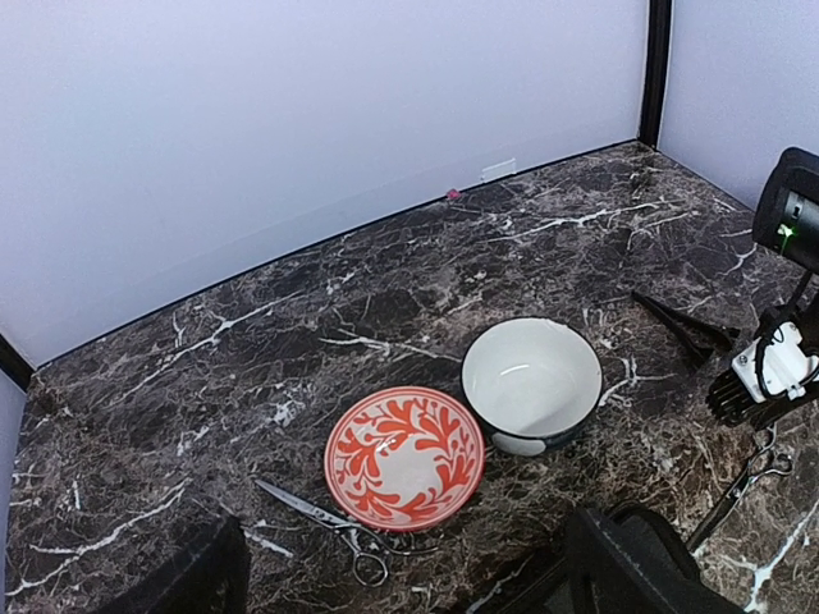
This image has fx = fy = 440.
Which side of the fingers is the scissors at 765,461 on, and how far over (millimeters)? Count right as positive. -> 320
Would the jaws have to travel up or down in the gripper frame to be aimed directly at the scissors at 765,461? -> down
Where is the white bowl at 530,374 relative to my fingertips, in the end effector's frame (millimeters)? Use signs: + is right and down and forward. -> 109, 112, 247
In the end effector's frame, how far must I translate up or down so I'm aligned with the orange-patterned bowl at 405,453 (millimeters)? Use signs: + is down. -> 159
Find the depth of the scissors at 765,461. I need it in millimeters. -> 276
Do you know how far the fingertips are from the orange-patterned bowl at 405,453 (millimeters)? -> 259
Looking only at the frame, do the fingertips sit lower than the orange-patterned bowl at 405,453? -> yes
